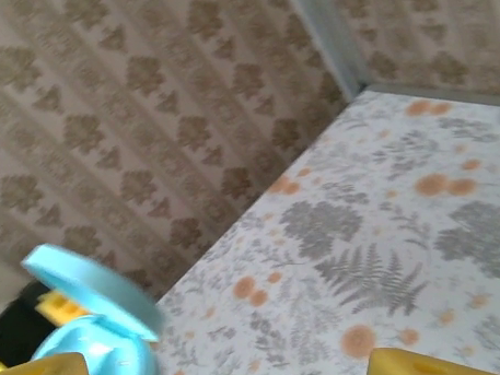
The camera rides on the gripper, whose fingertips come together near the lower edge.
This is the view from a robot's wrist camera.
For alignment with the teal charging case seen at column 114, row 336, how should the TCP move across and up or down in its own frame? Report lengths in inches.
left by 1.5 in and down by 1.3 in
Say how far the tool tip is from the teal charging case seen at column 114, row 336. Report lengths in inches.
2.7 in
